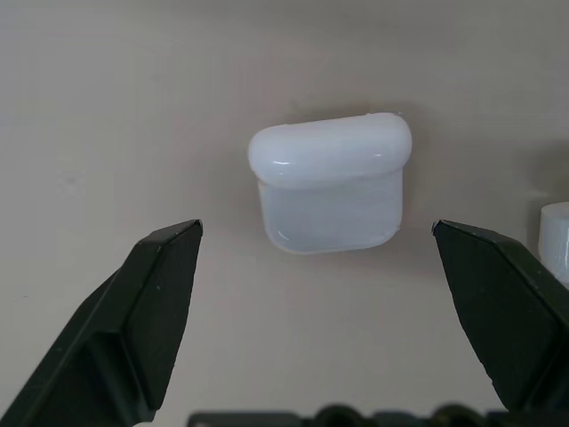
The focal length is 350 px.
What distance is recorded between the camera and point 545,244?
124mm

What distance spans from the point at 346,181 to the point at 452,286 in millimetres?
41

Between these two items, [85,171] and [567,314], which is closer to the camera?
[567,314]

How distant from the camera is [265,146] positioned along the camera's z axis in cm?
10.2

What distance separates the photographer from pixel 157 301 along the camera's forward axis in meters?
0.070

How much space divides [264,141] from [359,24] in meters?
0.049

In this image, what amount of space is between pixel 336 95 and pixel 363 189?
0.107ft

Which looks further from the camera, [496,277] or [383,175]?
[383,175]

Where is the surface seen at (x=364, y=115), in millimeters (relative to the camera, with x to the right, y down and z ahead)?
(27, -34, 118)

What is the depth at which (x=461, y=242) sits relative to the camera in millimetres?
87

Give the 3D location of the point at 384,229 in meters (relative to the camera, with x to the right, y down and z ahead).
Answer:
(0.033, 0.005, 0.116)

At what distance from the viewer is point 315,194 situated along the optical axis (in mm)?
113

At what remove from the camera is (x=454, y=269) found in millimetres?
90

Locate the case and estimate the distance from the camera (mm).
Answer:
[332,195], 113 mm

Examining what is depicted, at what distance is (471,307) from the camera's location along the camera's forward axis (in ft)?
0.271

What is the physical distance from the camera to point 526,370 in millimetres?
66

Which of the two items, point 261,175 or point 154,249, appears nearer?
point 154,249
